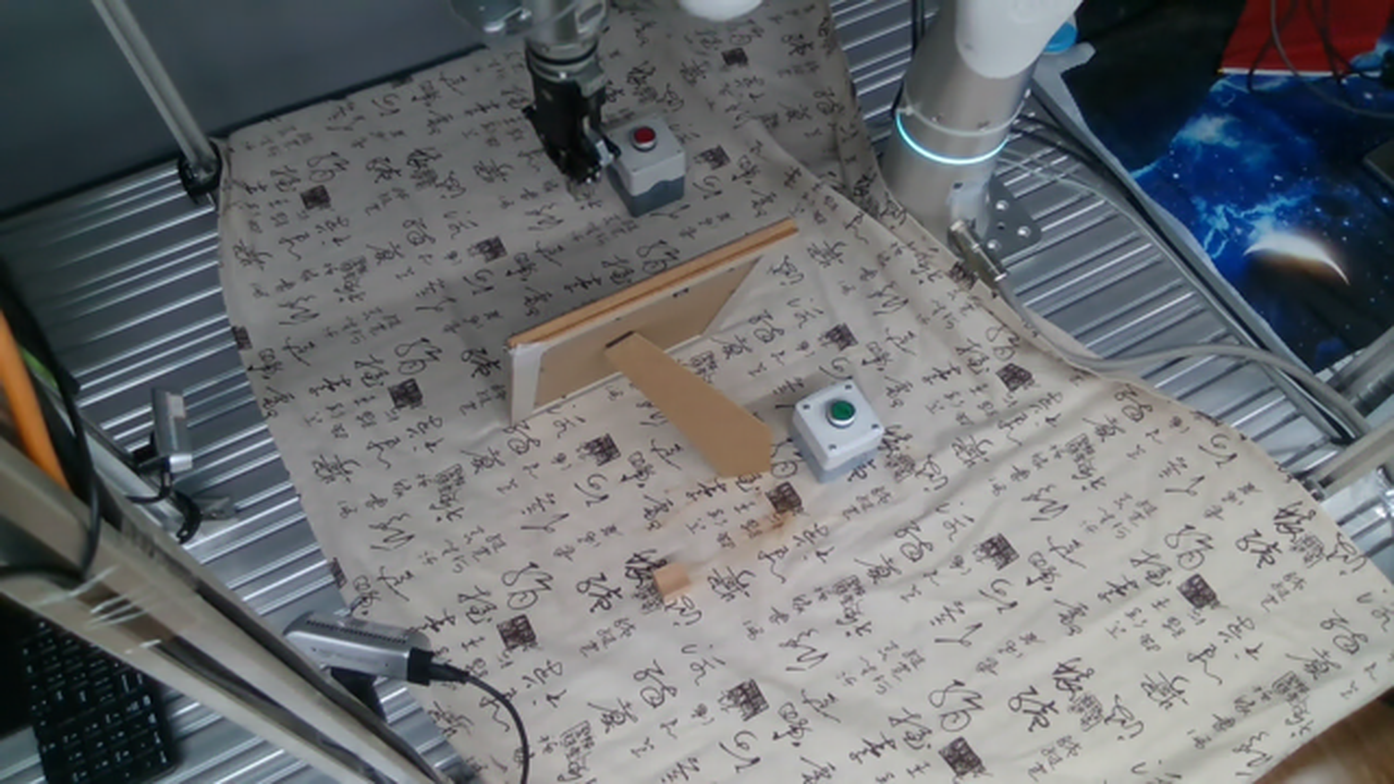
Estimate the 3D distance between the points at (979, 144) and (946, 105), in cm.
6.8
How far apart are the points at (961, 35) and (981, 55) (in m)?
0.03
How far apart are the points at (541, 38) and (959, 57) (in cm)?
39.8
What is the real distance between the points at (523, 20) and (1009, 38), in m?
0.45
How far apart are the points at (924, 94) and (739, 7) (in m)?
0.29
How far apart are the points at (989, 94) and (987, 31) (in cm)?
8.9
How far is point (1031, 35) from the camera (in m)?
0.93
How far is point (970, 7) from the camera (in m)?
0.90
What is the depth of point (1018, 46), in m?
0.94
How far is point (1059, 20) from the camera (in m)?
0.93
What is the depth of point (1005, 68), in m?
0.97
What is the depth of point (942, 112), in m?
1.03
